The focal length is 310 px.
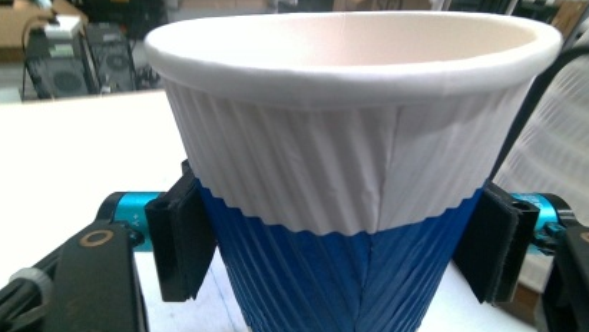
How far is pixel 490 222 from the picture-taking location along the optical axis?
7.9cm

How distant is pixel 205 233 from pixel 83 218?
0.14m

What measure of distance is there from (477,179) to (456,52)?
5.1cm

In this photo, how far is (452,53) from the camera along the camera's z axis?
94mm

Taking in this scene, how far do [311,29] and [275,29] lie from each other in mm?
18

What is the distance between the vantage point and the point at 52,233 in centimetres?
17.4

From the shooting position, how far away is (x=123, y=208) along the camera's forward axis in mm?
79

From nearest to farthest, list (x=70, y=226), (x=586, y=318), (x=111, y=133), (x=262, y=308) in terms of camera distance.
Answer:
1. (x=586, y=318)
2. (x=262, y=308)
3. (x=70, y=226)
4. (x=111, y=133)

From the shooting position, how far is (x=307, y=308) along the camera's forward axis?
67 millimetres

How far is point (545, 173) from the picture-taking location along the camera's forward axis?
0.14m

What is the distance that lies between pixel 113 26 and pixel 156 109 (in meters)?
1.50

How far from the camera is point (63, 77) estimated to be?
3.793 ft

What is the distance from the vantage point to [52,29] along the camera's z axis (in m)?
1.27

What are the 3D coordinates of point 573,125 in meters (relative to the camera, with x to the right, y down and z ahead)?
(0.118, -0.017, 0.129)

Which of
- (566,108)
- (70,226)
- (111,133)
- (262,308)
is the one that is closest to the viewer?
(262,308)

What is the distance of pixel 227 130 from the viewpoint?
0.166ft

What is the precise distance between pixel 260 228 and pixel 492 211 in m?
0.06

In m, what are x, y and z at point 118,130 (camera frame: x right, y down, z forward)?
(-0.148, -0.029, 0.262)

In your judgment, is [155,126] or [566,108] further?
[155,126]

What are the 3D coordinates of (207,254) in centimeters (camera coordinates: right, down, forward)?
(-2.5, 2.5, 8.8)

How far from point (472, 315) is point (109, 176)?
9.44 inches

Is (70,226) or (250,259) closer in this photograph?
(250,259)

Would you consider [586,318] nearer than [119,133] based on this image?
Yes
